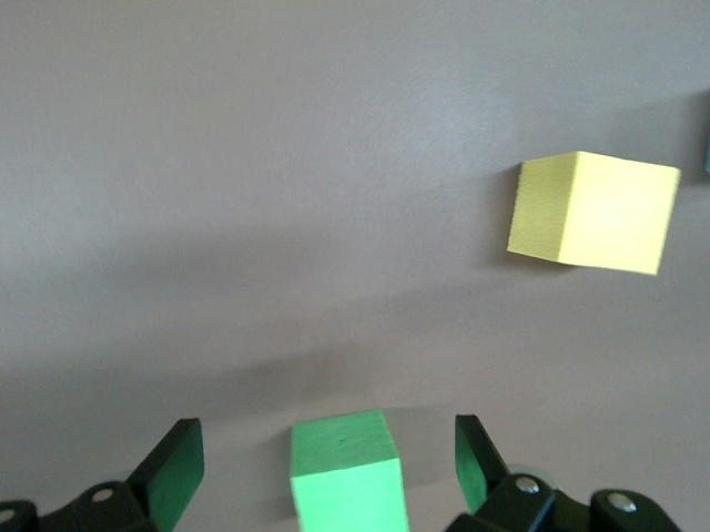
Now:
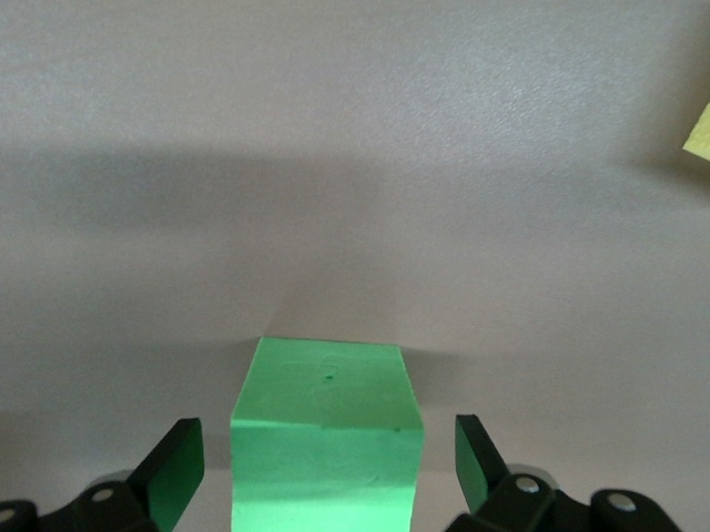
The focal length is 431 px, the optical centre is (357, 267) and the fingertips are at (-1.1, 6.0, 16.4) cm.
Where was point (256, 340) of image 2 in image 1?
[290, 428]
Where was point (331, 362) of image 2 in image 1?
[340, 430]
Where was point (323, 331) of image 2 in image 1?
[330, 411]
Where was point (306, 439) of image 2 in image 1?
[335, 480]
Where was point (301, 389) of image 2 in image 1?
[326, 451]
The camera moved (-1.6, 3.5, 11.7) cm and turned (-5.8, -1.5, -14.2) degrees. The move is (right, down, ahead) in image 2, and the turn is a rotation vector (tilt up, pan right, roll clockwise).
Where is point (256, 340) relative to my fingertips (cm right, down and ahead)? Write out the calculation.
In image 1: (290, 428)
Lens distortion: small
Corrected for the turn = (290, 428) rotated by (5.8, 1.5, 14.2) degrees = (272, 361)
Shift in y = 361 − 340 = 21 px
Pixels from centre = 361 − 267 = 94 px
Depth = (focal length × move down − pixels from centre × move ahead) ÷ shift = (431 × 3.5 − 94 × 11.7) ÷ 21 = (1508.5 − 1099.8) ÷ 21 = 408.7 ÷ 21 = 19.5 cm
Right of the camera = (x − centre x) × depth ÷ focal length = (256 − 357) × 19.5 ÷ 431 = -4.6 cm
Down from the camera = (y − centre y) × depth ÷ focal length = (340 − 267) × 19.5 ÷ 431 = 3.3 cm
From the fingertips = (right, down, depth) − fingertips = (-4.6, 3.3, 19.5) − (-1.1, 6.0, 16.4) = (-3.5, -2.7, 3.1) cm
Between the fingers? no
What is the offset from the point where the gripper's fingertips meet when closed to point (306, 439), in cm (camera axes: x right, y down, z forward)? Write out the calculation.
In image 1: (335, 480)
Lens distortion: small, but the parallax is too slight for a reliable depth
Depth by eye ≈ 13.0 cm
Right of the camera = (x − centre x) × depth ÷ focal length = (306 − 357) × 13.0 ÷ 431 = -1.5 cm
Down from the camera = (y − centre y) × depth ÷ focal length = (439 − 267) × 13.0 ÷ 431 = 5.2 cm
From the fingertips = (right, down, depth) − fingertips = (-1.5, 5.2, 13.0) − (-1.1, 6.0, 16.4) = (-0.4, -0.8, -3.4) cm
Between the fingers? maybe
